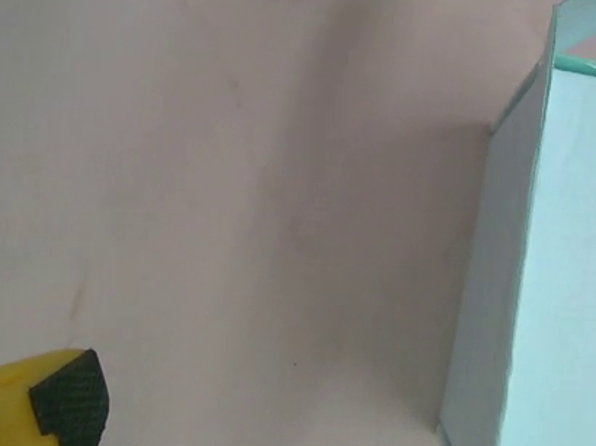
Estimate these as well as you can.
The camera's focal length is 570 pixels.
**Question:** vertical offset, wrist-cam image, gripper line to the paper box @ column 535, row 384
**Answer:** 6 centimeters down

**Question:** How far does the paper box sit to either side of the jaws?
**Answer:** 5 centimeters to the right

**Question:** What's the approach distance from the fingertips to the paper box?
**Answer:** 6 centimeters

